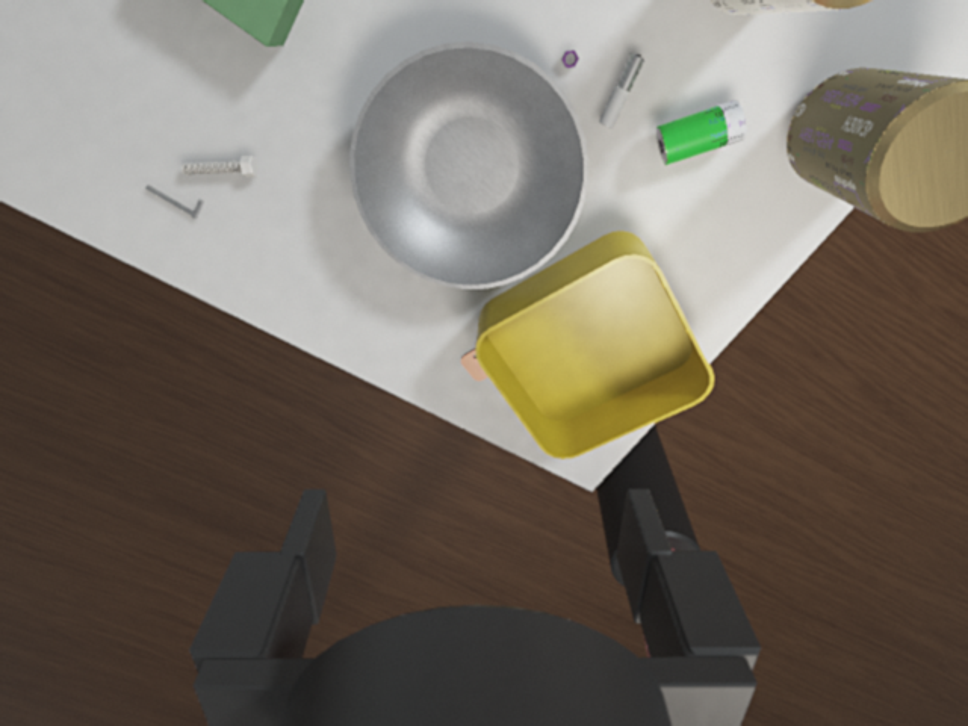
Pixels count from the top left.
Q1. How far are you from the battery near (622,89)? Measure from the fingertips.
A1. About 319mm

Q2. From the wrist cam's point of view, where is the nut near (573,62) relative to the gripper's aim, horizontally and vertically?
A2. 62mm right and 99mm up

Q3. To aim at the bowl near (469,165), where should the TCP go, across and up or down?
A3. 5mm left and 36mm up

